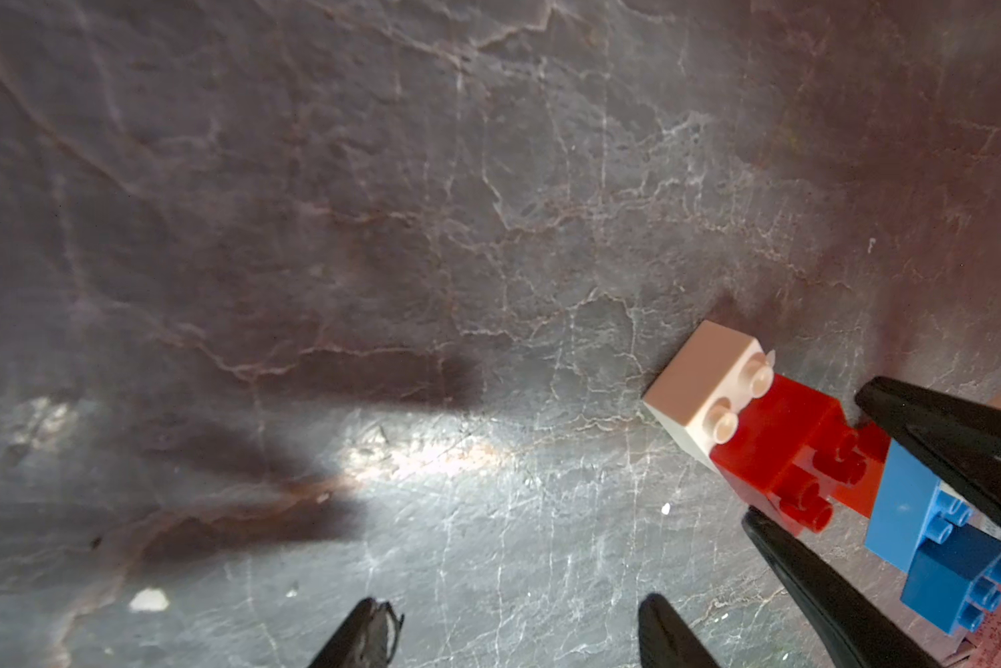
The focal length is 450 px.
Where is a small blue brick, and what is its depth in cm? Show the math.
Pixel: (959, 572)
Edges: (934, 624), (982, 532)
Size in the image = √((982 - 934)² + (624 - 532)²) = 104 px
Actual size ≈ 4.3 cm
Depth = focal length · actual size / size in the image = 450 · 4.3 / 104 = 18.6 cm
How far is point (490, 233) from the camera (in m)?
0.102
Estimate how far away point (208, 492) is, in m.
0.093
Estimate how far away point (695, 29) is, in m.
0.108
